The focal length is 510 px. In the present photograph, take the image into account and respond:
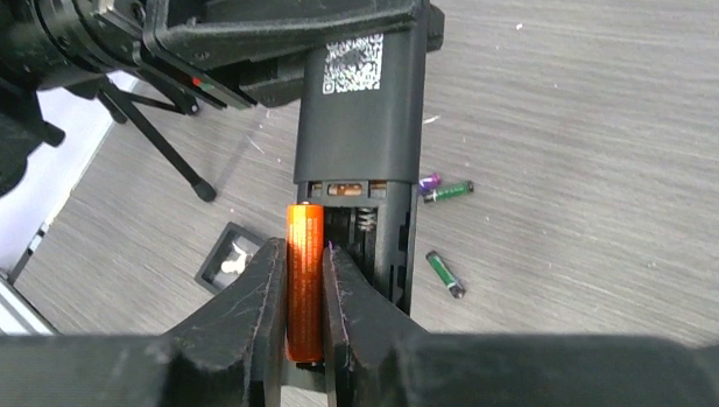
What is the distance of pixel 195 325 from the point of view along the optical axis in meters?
0.08

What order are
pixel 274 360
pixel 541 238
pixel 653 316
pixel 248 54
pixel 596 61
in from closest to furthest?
1. pixel 274 360
2. pixel 248 54
3. pixel 653 316
4. pixel 541 238
5. pixel 596 61

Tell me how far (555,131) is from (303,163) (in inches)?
13.27

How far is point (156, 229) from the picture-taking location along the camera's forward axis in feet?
1.84

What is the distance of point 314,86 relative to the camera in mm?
155

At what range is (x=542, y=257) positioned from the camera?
399 millimetres

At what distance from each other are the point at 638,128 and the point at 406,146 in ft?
1.11

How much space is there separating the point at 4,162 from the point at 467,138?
357mm

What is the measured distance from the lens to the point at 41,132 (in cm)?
22.5

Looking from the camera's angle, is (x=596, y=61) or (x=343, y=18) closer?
(x=343, y=18)

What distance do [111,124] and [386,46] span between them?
0.64m

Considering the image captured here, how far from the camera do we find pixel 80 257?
59.2 cm

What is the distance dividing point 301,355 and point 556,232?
321 mm

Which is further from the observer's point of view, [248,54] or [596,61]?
[596,61]

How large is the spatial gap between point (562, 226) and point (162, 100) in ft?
1.65

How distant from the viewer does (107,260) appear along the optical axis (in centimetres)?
57.3

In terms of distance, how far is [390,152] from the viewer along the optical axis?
14.1cm

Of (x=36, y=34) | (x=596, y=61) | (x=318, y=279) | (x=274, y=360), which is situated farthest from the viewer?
(x=596, y=61)

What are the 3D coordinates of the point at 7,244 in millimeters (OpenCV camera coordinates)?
(-496, 58, 665)

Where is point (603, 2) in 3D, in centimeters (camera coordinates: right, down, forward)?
(21.5, -17.8, 46.3)

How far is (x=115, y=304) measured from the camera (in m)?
0.54

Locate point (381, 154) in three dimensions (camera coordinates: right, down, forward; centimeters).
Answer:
(0.6, -1.4, 14.1)

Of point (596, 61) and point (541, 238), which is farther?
point (596, 61)
